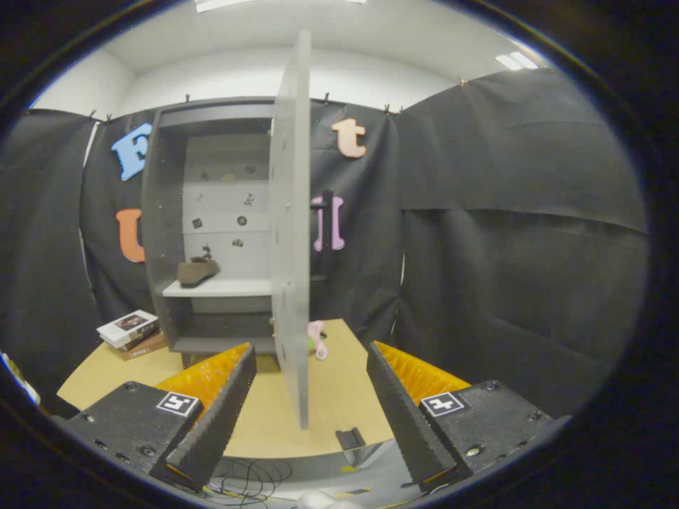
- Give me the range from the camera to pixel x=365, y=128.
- 101.9 cm.
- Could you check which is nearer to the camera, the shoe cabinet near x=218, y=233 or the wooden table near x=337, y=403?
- The wooden table.
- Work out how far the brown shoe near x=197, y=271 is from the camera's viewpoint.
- 56.3 cm.
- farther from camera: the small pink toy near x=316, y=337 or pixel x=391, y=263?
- Pixel x=391, y=263.
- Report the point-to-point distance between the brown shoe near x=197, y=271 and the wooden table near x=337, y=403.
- 56.3 cm.
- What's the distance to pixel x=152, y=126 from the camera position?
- 38.9 cm.
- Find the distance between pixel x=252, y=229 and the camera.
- 78.9 cm.
